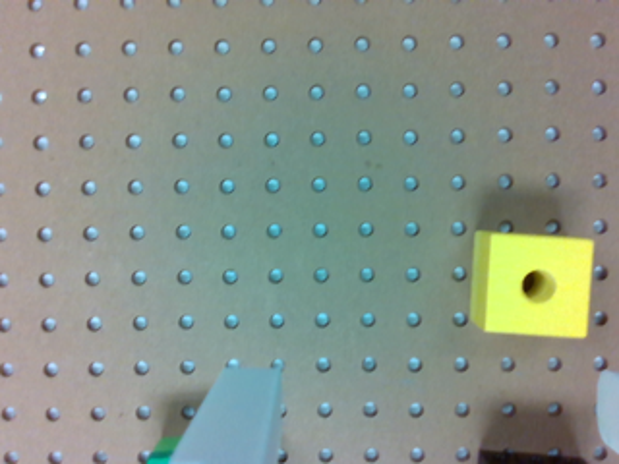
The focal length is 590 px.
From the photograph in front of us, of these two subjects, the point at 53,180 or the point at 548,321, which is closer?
the point at 548,321

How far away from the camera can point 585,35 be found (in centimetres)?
32.0

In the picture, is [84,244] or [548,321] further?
[84,244]

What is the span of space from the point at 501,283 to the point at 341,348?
9.4 cm

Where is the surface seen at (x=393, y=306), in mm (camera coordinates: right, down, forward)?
(46, 42, 328)

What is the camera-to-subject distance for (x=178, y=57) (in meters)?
0.324

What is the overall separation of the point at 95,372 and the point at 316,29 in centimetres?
22.4

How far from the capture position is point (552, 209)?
12.77 inches

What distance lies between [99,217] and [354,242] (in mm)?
141

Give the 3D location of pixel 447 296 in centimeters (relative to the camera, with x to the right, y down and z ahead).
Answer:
(7.5, 3.6, 32.7)

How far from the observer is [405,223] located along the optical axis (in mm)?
326

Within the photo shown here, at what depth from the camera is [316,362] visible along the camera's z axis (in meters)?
0.330

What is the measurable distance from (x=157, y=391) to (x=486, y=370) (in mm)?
182

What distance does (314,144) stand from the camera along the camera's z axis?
325mm

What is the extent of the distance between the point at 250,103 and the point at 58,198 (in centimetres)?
11.7

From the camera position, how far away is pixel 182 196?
0.327 metres

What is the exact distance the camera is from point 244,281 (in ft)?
1.077

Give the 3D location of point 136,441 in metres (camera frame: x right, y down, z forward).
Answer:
(-0.097, 0.118, 0.333)

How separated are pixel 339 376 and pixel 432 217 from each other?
102 millimetres

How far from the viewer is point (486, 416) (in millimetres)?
330
